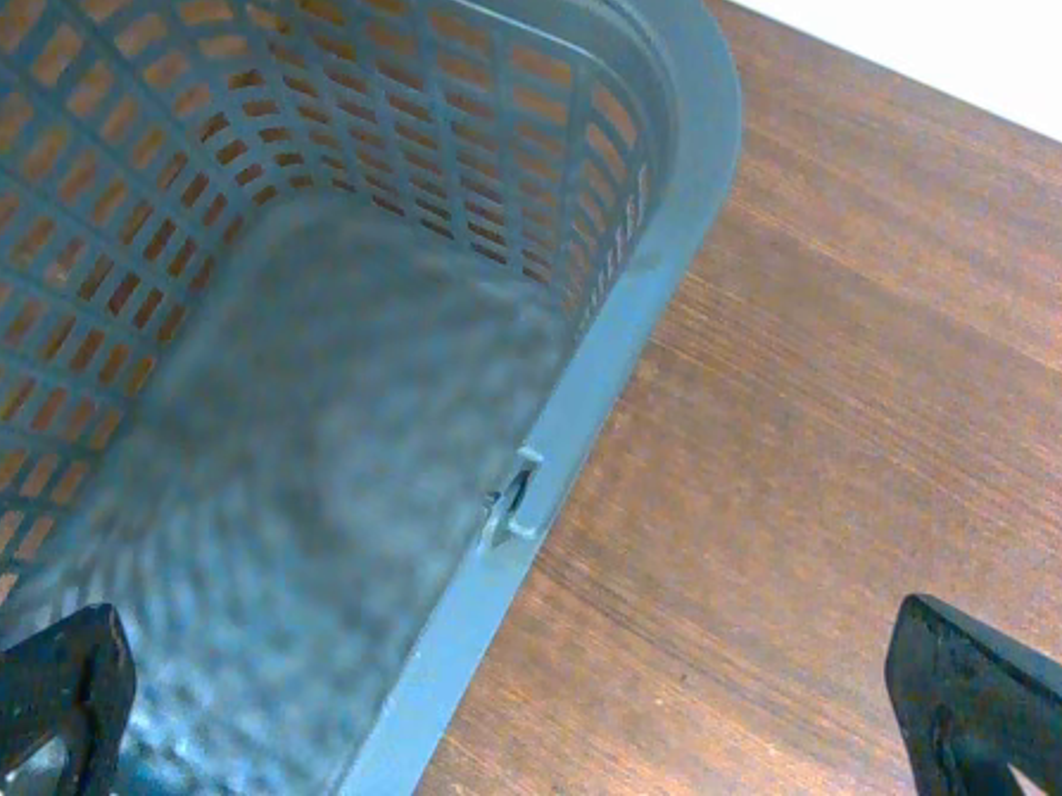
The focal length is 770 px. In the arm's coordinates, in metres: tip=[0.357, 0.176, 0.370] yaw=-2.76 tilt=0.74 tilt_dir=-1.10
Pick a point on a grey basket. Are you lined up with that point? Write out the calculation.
Grey basket: at (374, 146)
Where the gripper would land if lowered vertically: (564, 602)
Offset right in the picture ≈ -0.099 m
Offset up in the picture ≈ 0.238 m
Picture right, in the arm's axes = (cos(yaw), sin(yaw)) = (cos(-2.76), sin(-2.76)) = (-0.928, -0.372)
Picture up, in the arm's axes = (-sin(yaw), cos(yaw)) = (0.372, -0.928)
Move = offset right × picture right + offset up × picture up = -0.099 × (-0.928, -0.372) + 0.238 × (0.372, -0.928) = (0.180, -0.184) m
Target = tip + move = (0.357, 0.176) + (0.180, -0.184) = (0.537, -0.008) m
Length of the move = √(0.180² + (-0.184)²) = 0.257 m
Lined up (within 0.02 m)? 0.257 ≥ 0.02, so no
